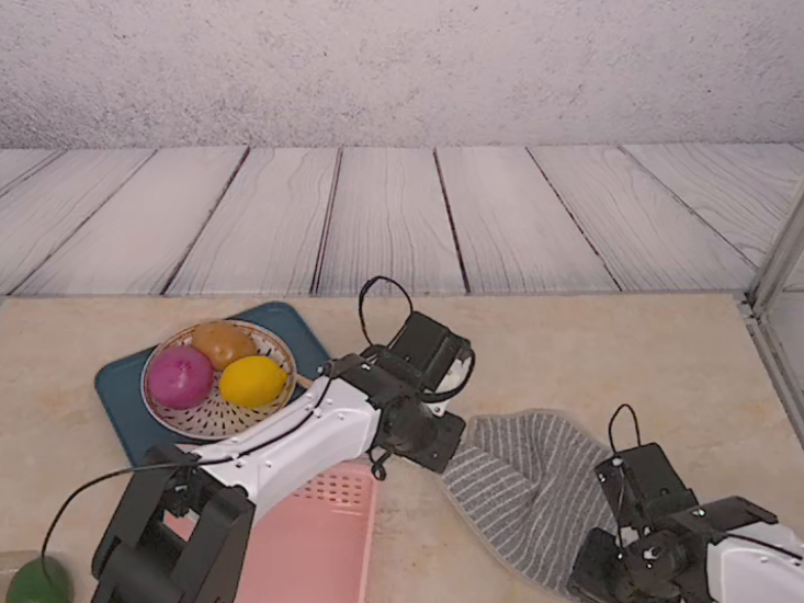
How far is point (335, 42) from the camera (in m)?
0.98
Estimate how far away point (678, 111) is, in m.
1.04
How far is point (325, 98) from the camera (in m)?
1.03
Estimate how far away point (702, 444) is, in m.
1.07
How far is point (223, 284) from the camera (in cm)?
125.8
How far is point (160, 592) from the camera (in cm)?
57.7
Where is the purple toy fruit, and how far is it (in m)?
(178, 376), 1.057 m
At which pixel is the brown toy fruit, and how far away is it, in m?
(224, 342), 1.115 m
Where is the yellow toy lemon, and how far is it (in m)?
(256, 380), 1.080 m
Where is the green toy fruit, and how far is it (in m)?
(38, 596), 0.873 m
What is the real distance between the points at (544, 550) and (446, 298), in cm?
44.8
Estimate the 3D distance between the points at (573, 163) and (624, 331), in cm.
26.2
